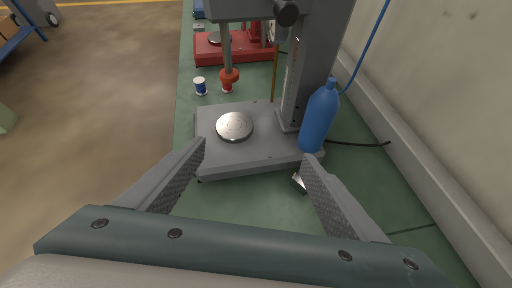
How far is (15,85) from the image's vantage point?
2.141 m

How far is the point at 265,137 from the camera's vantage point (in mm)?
578

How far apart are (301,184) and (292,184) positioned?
3.6cm

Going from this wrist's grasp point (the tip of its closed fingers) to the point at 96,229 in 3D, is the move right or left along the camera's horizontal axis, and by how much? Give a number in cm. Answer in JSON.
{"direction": "left", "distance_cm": 4.7}

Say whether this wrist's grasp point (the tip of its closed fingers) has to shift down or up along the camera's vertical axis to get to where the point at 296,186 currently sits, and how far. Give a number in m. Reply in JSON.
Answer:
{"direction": "down", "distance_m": 0.100}

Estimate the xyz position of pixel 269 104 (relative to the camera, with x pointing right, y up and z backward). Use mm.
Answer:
(44, 130, -662)

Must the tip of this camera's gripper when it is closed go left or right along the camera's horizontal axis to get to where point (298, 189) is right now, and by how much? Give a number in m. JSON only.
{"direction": "right", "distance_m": 0.115}

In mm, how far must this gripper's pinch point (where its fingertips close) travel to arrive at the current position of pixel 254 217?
338

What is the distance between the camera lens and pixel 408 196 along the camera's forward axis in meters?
0.539

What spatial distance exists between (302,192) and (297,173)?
5.1cm

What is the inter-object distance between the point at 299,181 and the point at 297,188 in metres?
0.028

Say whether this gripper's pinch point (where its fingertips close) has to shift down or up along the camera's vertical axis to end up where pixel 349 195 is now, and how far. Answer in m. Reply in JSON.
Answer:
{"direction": "down", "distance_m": 0.022}

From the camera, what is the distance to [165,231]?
6.7 centimetres

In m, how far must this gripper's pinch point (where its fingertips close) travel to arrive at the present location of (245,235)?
0.138

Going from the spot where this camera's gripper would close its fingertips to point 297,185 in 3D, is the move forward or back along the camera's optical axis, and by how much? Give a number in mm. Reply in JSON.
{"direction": "forward", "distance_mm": 318}

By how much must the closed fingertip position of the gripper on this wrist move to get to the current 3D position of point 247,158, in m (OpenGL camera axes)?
(-0.020, -0.026, -0.326)

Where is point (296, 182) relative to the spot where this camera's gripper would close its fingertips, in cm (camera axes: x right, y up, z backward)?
(10.7, -8.7, -31.2)

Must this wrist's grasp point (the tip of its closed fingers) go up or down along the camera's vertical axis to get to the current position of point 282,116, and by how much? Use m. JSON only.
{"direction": "up", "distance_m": 0.092}

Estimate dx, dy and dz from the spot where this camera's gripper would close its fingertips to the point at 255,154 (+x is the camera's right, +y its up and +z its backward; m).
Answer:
(0.001, -0.016, -0.334)

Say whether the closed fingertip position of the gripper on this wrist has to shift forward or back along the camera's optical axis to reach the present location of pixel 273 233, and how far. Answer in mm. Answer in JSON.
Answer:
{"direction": "back", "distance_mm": 134}
